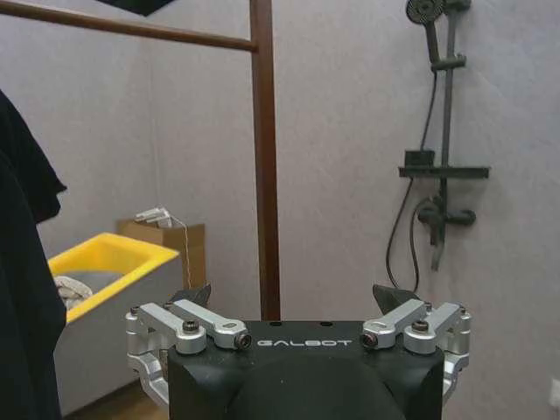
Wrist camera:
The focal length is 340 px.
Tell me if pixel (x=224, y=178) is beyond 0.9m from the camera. Yes.
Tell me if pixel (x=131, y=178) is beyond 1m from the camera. Yes.
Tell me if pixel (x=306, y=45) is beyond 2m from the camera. No.
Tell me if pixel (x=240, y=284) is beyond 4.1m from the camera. No.
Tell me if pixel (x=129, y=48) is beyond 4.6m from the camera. No.
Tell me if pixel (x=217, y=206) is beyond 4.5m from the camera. No.
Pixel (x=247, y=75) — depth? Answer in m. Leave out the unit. 1.74
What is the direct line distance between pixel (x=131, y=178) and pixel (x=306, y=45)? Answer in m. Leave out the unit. 1.59
